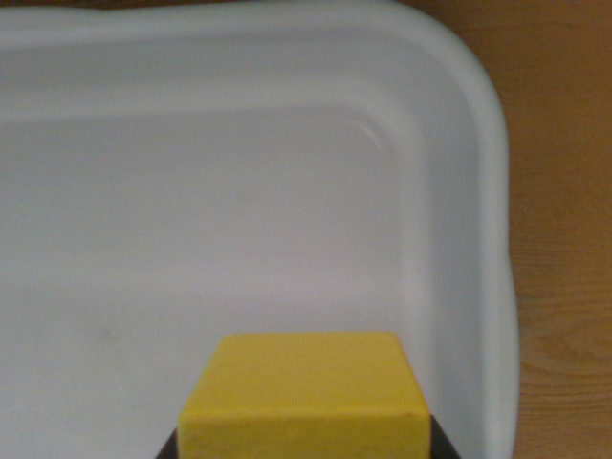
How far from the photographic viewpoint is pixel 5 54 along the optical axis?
1.475ft

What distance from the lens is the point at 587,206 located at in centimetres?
45.6

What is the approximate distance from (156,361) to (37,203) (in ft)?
0.52

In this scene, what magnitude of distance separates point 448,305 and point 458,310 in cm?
2.8

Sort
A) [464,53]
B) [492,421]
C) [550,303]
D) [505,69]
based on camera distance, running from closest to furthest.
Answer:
[464,53], [492,421], [505,69], [550,303]

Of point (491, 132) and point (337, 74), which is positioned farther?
point (337, 74)

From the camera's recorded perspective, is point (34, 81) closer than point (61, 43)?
No

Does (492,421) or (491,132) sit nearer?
(491,132)

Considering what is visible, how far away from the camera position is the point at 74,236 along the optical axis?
1.551 ft

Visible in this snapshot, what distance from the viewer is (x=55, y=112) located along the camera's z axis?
456 mm

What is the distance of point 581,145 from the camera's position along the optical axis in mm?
448

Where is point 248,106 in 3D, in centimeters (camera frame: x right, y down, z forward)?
(-4.8, -10.0, 45.1)

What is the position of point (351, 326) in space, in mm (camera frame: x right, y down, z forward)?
(34, 74, 479)

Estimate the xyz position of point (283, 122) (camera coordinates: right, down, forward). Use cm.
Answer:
(-2.1, -8.8, 45.3)

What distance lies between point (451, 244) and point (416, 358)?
116mm

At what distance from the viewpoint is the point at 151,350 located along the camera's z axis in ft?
1.60

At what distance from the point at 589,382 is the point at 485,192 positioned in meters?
0.24

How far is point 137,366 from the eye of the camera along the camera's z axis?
1.606ft

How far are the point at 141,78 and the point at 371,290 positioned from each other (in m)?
0.24

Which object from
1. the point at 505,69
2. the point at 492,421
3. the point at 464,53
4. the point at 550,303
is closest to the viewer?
the point at 464,53

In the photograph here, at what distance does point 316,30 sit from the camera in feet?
1.12

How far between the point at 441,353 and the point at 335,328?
0.284 feet

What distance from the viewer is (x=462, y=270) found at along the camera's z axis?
0.39m
